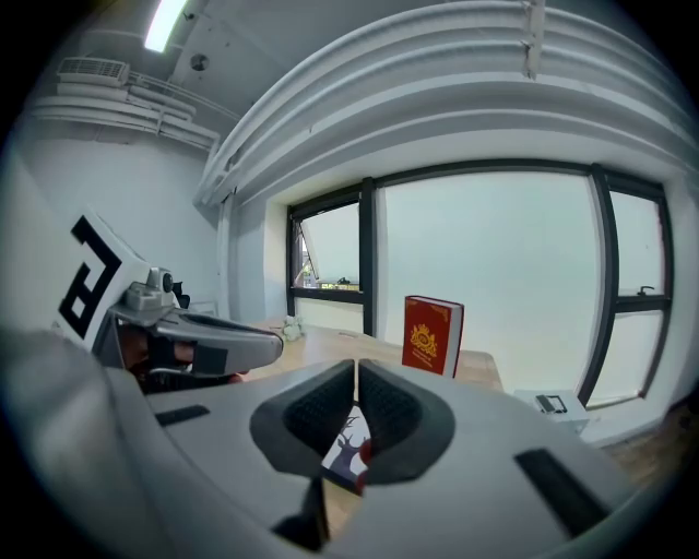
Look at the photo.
Give a pixel on the red book, and its distance along the optical axis in centimetres. column 431, row 336, 35.6 centimeters
